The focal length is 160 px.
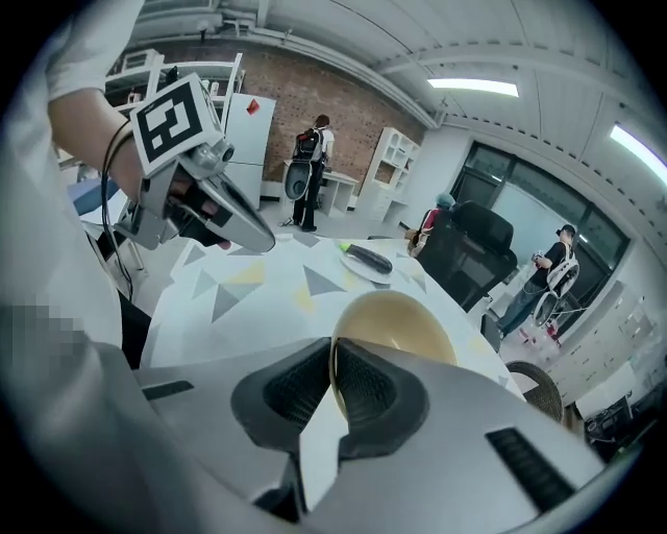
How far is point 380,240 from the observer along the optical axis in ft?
1.896

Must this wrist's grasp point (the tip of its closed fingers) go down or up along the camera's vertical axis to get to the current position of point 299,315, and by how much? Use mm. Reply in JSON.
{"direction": "down", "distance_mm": 40}

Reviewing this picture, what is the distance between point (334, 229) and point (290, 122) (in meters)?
1.887

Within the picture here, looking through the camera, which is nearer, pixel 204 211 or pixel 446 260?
pixel 204 211

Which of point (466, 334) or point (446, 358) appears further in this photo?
point (466, 334)

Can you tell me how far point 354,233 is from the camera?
8.226 ft

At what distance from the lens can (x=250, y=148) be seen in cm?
157.8

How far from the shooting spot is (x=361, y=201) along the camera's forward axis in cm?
330.5

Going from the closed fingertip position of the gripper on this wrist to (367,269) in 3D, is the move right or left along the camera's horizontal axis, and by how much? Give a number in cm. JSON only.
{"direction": "right", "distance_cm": 9.2}

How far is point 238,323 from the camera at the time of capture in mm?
209

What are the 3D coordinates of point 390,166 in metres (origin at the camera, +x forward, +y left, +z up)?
(3.074, -1.197, 2.079)

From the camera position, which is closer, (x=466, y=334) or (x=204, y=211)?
(x=204, y=211)

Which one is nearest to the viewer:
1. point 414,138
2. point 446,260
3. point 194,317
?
point 194,317

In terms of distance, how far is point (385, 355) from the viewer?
0.076 metres

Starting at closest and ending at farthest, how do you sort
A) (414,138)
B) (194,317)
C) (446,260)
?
1. (194,317)
2. (446,260)
3. (414,138)

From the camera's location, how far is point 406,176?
129.90 inches

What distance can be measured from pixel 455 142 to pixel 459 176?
2.462 feet

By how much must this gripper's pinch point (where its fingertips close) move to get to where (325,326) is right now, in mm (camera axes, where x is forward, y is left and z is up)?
(148, 10, -59)

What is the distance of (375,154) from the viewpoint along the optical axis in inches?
112.10

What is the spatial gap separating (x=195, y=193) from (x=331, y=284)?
28.2 cm

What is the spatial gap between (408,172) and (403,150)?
54.9cm

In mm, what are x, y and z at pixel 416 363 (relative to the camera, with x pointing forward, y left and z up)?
(63, -39, -50)

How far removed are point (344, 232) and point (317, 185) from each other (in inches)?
33.62

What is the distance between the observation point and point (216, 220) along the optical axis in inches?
4.94

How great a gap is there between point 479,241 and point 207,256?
109.1 cm

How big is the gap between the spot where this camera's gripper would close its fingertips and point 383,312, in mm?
60

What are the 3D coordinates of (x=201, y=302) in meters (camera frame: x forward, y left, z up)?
(0.209, 0.221, -0.070)
